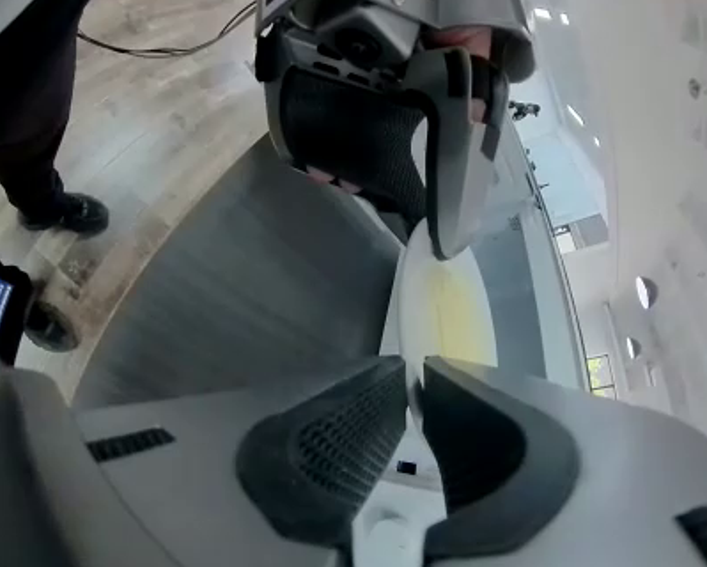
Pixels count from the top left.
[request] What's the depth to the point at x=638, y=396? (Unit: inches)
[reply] 144.3 inches from the camera.
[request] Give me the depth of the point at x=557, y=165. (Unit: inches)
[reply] Roughly 155.5 inches.
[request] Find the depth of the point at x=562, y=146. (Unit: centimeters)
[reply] I'd say 377.3 centimeters.
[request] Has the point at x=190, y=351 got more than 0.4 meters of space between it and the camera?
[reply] no
